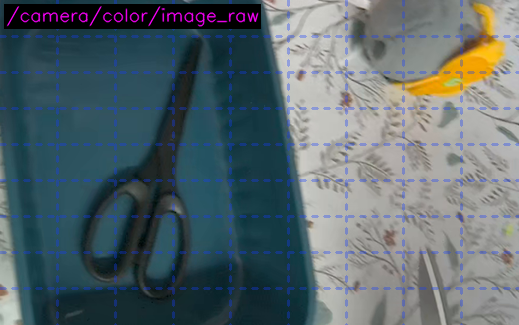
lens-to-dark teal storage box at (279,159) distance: 268mm
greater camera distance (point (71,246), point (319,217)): Point (319,217)
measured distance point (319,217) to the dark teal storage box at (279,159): 85mm
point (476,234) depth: 424mm
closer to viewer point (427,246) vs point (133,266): Point (133,266)
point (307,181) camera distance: 333mm
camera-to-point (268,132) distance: 271mm
